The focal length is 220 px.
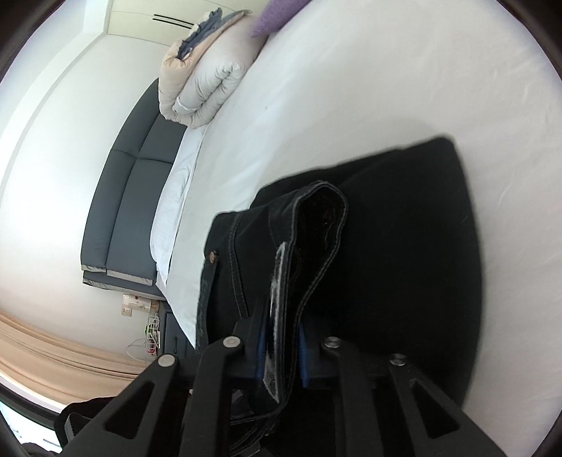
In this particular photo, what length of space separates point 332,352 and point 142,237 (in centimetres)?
163.2

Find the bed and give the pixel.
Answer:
(352,87)

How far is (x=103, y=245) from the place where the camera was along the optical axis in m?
1.153

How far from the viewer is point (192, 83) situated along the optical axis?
0.900 metres

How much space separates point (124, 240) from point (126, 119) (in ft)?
3.739

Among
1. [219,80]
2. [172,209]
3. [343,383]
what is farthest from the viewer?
[172,209]

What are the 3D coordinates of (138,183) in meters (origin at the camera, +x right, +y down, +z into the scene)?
(-1.120, -0.377, 1.431)

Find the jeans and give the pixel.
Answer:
(404, 246)

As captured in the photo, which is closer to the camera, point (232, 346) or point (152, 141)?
point (232, 346)

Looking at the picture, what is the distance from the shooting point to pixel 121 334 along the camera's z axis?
1137mm

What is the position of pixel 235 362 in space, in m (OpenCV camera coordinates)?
(-0.017, 0.048, 0.067)

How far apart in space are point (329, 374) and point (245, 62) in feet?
3.640

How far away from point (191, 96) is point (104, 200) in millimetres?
1008

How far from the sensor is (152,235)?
1.259 metres

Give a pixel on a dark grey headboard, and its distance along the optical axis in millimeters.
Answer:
[129,197], 1367 millimeters

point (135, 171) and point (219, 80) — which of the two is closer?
point (219, 80)

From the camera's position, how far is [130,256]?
1.250 meters

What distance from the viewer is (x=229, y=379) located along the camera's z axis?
0.059 meters

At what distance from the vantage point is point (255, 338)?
0.081 metres

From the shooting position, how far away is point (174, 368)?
0.191ft
